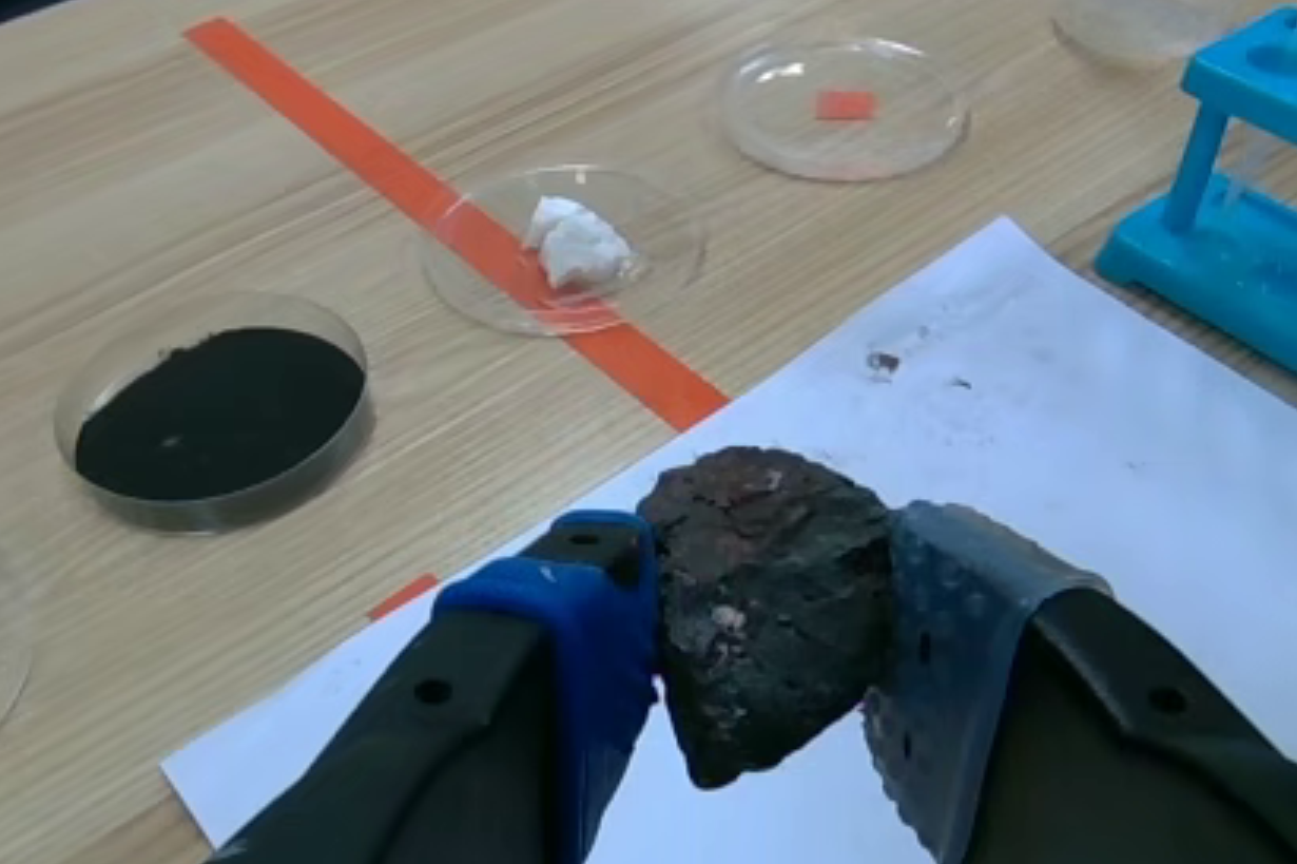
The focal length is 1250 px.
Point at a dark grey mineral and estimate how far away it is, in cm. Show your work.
Pixel: (776, 549)
Edge pixels: (755, 451), (796, 749)
Apparent size = sqrt((796 - 755)**2 + (749 - 451)**2) = 301 px
Physical size ~ 3.6 cm
Distance = focal length * physical size / apparent size = 1250 * 3.6 / 301 = 15.0 cm
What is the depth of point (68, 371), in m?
0.375
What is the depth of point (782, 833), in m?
0.269
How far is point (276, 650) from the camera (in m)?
0.305
